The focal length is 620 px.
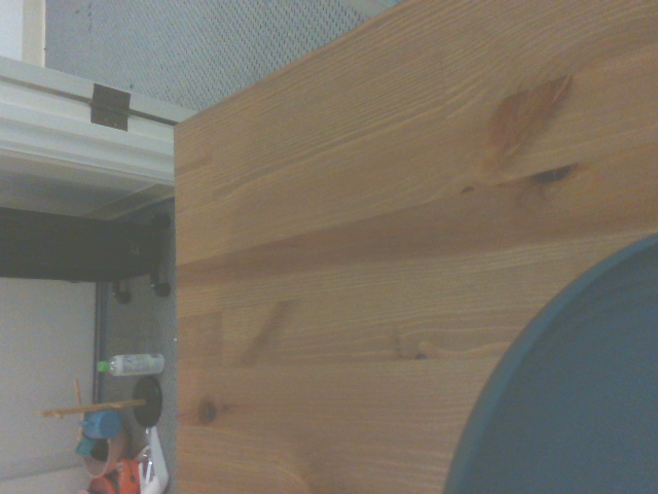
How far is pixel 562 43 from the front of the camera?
323 millimetres

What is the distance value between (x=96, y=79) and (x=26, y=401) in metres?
1.103

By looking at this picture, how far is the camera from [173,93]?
5.998 ft

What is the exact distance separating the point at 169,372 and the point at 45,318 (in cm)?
53.9

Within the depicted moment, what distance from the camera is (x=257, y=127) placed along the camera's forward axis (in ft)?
1.622

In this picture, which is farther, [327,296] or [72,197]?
[72,197]

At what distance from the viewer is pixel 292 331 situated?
17.77 inches

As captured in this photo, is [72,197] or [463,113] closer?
[463,113]

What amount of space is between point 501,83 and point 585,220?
0.300ft

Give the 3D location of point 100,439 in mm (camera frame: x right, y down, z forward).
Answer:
(-728, 600, 2025)

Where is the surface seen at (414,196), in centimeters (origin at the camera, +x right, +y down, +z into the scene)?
(5.5, -3.6, 38.3)

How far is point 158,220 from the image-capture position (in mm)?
1954

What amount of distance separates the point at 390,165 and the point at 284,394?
0.183 meters

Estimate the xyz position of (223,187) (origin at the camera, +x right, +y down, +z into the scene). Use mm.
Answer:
(-86, -56, 521)

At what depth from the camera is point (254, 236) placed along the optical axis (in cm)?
48.9

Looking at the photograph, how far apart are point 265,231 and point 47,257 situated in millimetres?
1405

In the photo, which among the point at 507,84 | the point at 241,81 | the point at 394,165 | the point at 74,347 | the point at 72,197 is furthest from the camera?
the point at 74,347

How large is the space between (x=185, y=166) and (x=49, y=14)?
2.296 m

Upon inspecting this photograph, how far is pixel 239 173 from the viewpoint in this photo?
1.666 ft

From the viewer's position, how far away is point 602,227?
0.997 feet

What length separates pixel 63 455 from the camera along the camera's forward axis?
2.117 m

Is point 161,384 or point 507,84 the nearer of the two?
point 507,84

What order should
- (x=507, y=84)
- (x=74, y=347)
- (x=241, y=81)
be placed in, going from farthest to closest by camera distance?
(x=74, y=347), (x=241, y=81), (x=507, y=84)
